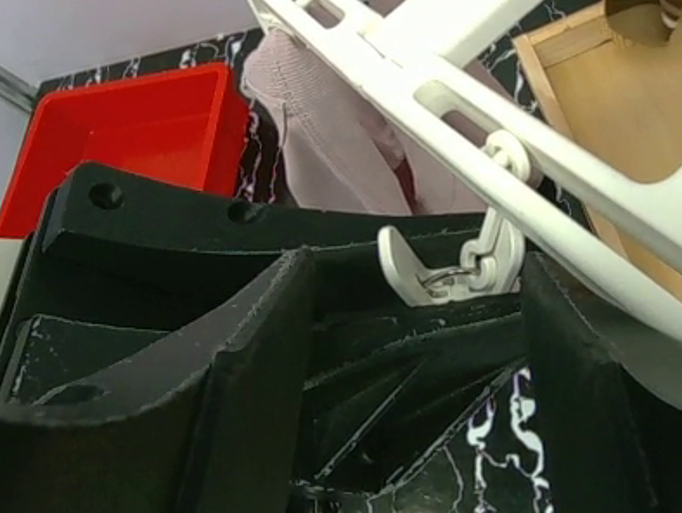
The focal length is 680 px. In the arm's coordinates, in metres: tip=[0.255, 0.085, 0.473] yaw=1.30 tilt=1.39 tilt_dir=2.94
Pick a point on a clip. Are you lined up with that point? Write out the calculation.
Clip: at (506, 255)
Spot straight below the gripper: (441, 294)
Error right in the picture ≈ 0.018 m
Error up in the picture ≈ 0.006 m
Picture right, in the arm's axes = (cos(yaw), sin(yaw)) = (cos(1.30), sin(1.30)) = (0.267, 0.964)
Picture up, in the arm's axes = (-sin(yaw), cos(yaw)) = (-0.964, 0.267)
Move = error right * picture right + error up * picture up = 0.018 * (0.267, 0.964) + 0.006 * (-0.964, 0.267) = (-0.001, 0.019) m
Target = tip + move = (0.255, 0.085) + (-0.001, 0.019) = (0.254, 0.104) m
Distance to move = sqrt((-0.001)^2 + 0.019^2) = 0.019 m
Lined up (within 0.02 m)? 0.019 < 0.02, so yes
